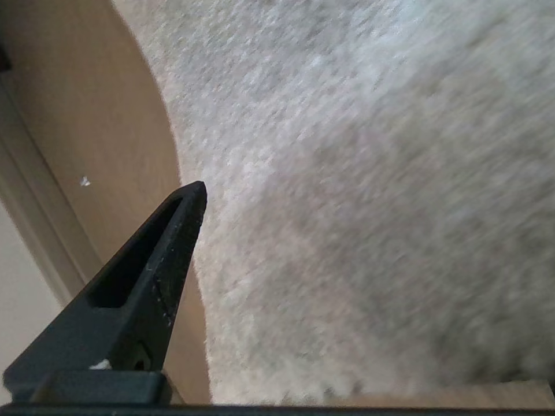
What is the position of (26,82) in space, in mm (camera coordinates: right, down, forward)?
(-353, -177, 563)

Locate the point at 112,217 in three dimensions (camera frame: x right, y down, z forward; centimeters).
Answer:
(-21.9, 1.3, 52.0)

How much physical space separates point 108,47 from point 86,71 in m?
0.074

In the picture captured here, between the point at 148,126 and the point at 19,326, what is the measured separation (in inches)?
14.46

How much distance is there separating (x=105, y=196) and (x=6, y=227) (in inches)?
6.59

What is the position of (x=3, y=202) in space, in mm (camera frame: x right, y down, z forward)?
(-386, -8, 567)

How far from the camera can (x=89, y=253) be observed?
1.911 ft

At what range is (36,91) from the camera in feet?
1.787

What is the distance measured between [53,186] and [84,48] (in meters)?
0.287

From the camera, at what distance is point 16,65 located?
56.1cm

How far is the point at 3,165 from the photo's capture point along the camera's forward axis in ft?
1.911

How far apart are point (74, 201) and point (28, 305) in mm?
156

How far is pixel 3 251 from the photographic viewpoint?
54.6 centimetres

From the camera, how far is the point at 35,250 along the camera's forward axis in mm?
562

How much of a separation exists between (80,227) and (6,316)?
0.144 metres

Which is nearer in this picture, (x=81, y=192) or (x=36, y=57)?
(x=36, y=57)

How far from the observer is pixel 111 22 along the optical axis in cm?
32.0

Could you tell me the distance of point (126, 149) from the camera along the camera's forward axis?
397 millimetres

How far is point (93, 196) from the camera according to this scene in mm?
550
